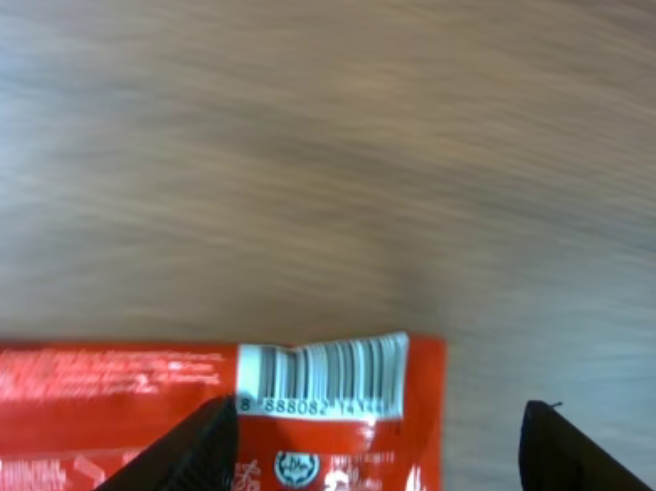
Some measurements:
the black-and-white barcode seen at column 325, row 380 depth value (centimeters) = 9.6
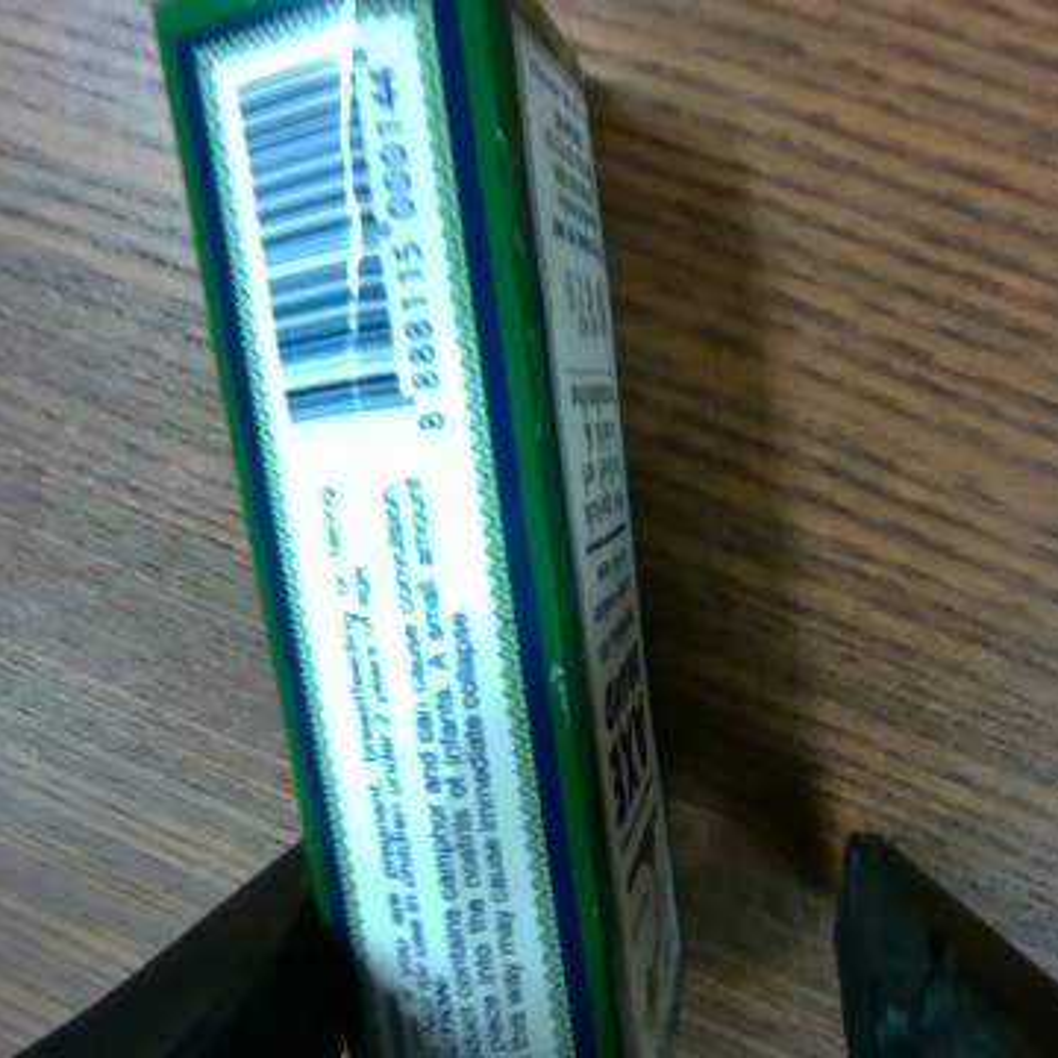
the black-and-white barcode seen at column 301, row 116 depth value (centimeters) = 6.2
